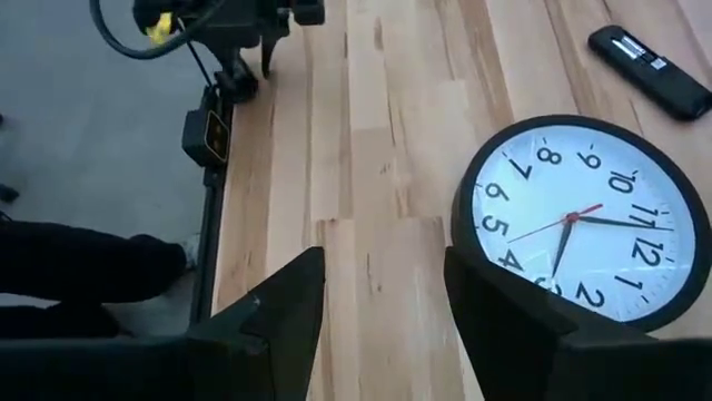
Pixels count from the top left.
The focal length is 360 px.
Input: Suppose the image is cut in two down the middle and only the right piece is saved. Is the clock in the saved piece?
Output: Yes
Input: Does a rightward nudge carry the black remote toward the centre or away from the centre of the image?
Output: Away from the centre
